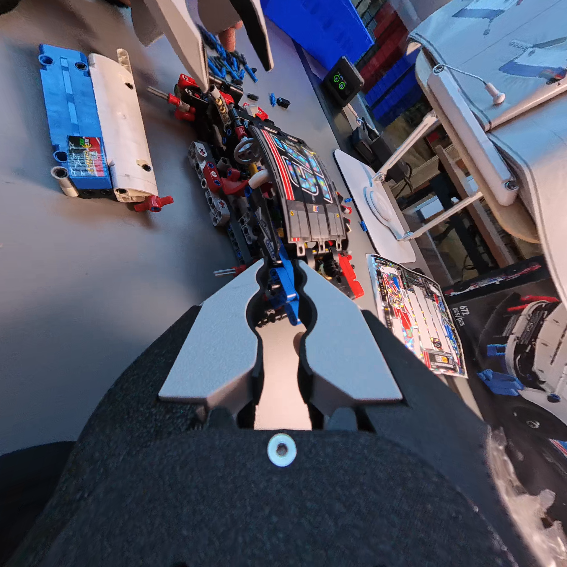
Check which of the spot at (312, 353) and the spot at (524, 142) is farther from the camera. the spot at (524, 142)
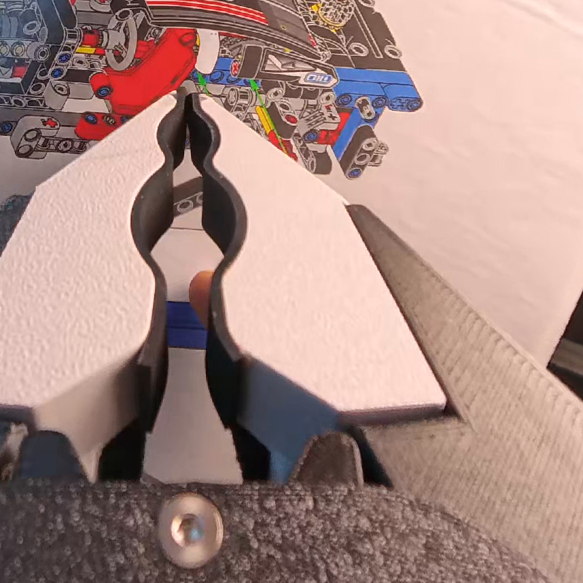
Check which of the spot at (501, 384) and the spot at (162, 9) is farther from the camera. the spot at (162, 9)
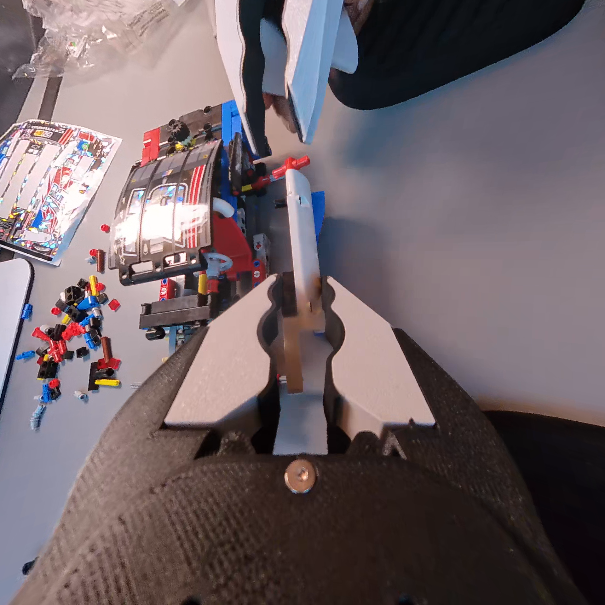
Check which of the spot at (255, 209) and the spot at (112, 595) is farther from the camera. the spot at (255, 209)
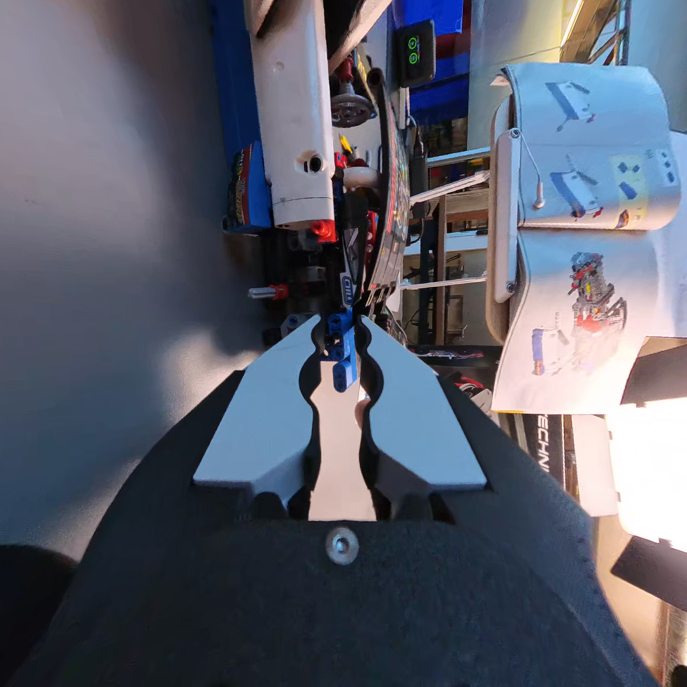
Check which of the spot at (137, 91) and the spot at (659, 460) is farther from the camera. the spot at (659, 460)
